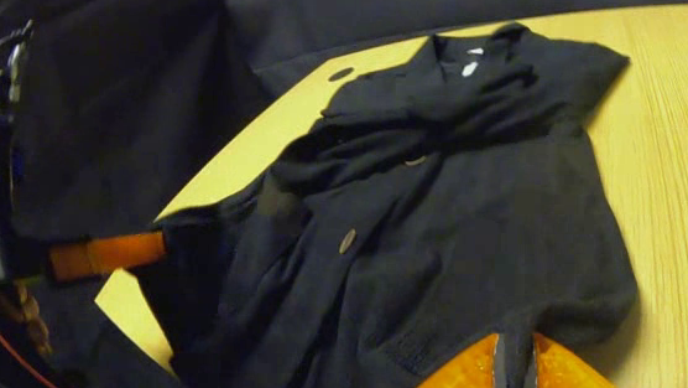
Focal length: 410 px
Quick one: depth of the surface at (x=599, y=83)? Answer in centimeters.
About 33.9 cm.

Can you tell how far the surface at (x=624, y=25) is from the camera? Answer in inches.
About 19.0 in.

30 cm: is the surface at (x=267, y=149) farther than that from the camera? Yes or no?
Yes.

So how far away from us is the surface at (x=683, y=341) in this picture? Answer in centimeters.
About 14.0 cm.

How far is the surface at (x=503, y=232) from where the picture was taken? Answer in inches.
About 10.3 in.

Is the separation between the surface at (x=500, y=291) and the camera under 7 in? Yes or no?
No.

